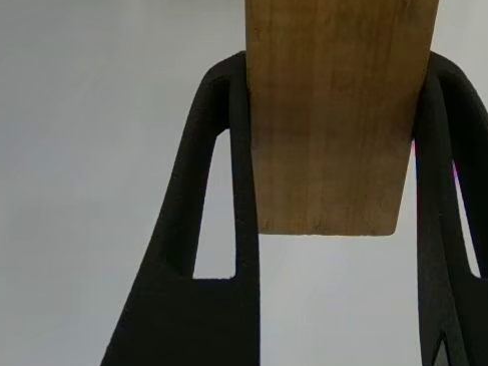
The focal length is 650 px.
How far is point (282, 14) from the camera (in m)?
0.117
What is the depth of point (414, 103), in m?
0.128
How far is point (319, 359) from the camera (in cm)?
32.5
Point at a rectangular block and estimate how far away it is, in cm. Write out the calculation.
Location: (336, 11)
Endpoints: (248, 79), (421, 81)
Size in the image = √((421 − 248)² + (81 − 79)²) = 173 px
Real size ≈ 3.3 cm
Depth = focal length × real size / size in the image = 650 × 3.3 / 173 = 12.4 cm
